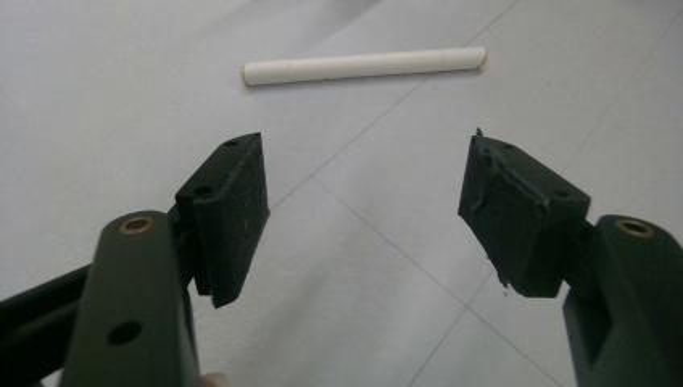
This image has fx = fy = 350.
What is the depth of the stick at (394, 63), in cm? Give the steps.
Actual size: about 14.3 cm
Opposite edges: (242, 75), (485, 56)
Apparent size = sqrt((485 - 242)^2 + (75 - 56)^2) = 244 px
Distance = focal length * actual size / apparent size = 350 * 14.3 / 244 = 20.5 cm
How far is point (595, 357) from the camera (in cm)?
6.5
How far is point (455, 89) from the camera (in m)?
0.207
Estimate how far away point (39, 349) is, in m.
0.062
